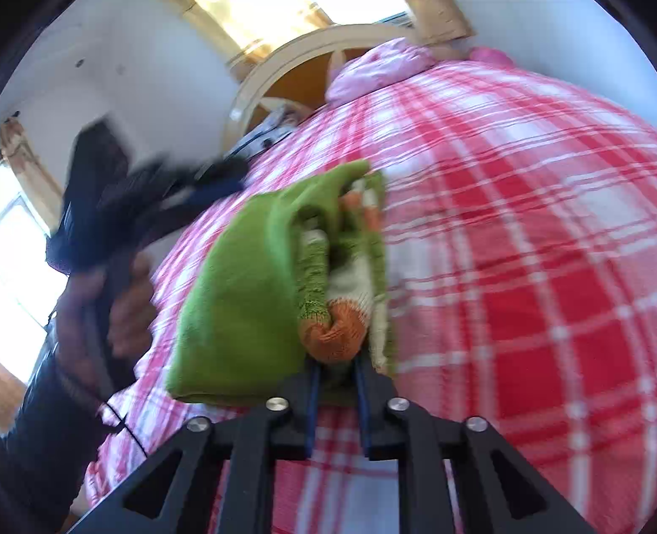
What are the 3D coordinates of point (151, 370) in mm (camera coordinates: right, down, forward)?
(-279, 156, 313)

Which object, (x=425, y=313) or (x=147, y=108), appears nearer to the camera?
(x=425, y=313)

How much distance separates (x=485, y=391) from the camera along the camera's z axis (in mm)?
91

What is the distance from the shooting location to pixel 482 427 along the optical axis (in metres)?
0.06

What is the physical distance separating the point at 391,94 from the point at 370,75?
0.40 meters

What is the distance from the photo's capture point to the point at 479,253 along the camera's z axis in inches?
5.70

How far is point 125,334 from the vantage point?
14.8 cm

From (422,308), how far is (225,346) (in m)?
0.12

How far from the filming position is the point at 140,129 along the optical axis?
1.65 m

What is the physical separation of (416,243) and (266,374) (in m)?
0.14

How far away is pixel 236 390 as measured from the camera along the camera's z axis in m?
0.14

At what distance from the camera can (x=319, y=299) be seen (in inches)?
4.42

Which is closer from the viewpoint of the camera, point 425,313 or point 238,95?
point 425,313

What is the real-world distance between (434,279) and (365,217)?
63mm

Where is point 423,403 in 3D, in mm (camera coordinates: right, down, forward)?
(45, 64, 104)

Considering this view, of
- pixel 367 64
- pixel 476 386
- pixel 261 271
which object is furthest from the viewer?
pixel 367 64

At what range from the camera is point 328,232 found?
15.6 centimetres
